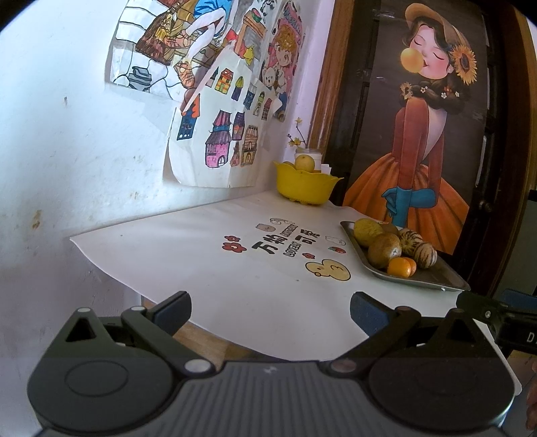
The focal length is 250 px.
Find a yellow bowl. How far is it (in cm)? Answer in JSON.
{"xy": [299, 185], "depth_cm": 67.5}
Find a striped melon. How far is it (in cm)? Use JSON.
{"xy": [426, 255], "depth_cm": 37.2}
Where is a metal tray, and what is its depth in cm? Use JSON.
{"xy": [440, 276], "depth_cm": 35.8}
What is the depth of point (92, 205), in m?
0.235
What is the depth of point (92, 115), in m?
0.192
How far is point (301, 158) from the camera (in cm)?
63.6
